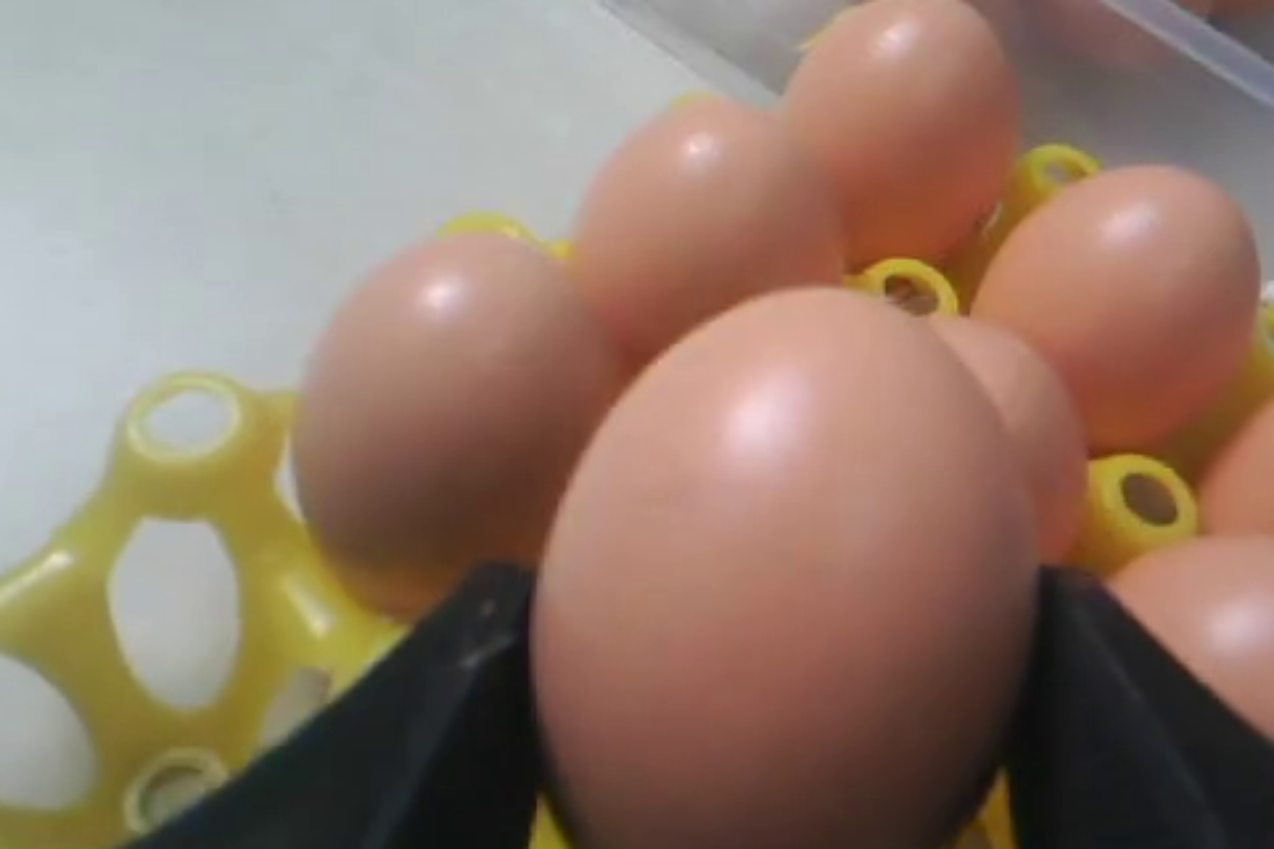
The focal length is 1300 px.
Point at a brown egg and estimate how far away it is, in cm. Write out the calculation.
Position in the image: (786, 604)
Edges: (544, 559), (1017, 694)
Span in pixels = √((1017 - 544)² + (694 - 559)²) = 492 px
Real span ≈ 3.9 cm
Distance from the camera = focal length · real span / span in pixels = 1300 · 3.9 / 492 = 10.3 cm
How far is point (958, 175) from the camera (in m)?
0.219
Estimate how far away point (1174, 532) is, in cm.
19.6
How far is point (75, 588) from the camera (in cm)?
17.4
